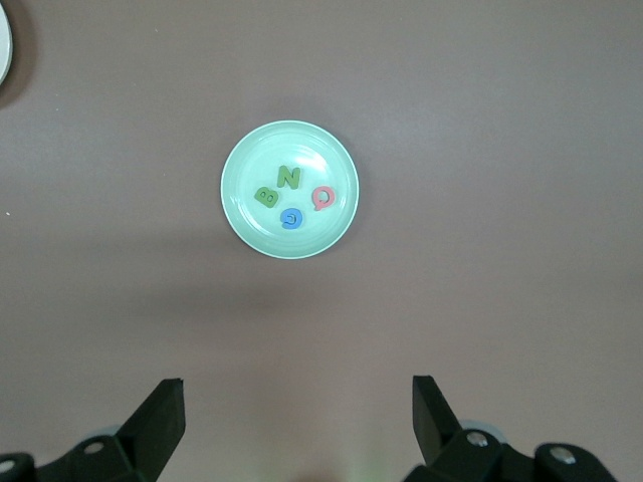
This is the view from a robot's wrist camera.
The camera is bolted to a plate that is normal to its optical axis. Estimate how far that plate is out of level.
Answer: 9 deg
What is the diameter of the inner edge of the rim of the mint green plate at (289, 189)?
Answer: 186 mm
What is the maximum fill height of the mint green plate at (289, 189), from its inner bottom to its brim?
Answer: 21 mm
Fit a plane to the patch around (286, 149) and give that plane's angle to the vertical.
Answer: 88 deg
